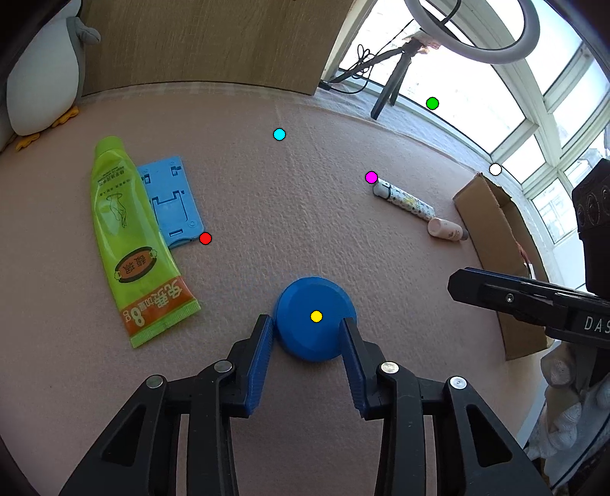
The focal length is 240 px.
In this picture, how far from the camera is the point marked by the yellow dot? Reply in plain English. The point marked by the yellow dot sits 12.7 cm from the camera.
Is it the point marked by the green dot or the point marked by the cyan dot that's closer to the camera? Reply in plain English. Between the point marked by the green dot and the point marked by the cyan dot, the one that comes first in depth is the point marked by the cyan dot.
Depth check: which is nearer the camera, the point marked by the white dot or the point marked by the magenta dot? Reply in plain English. Looking at the point marked by the white dot and the point marked by the magenta dot, what sits nearer the lens is the point marked by the magenta dot.
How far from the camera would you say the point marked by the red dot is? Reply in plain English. The camera sees the point marked by the red dot at a depth of 14.0 cm.
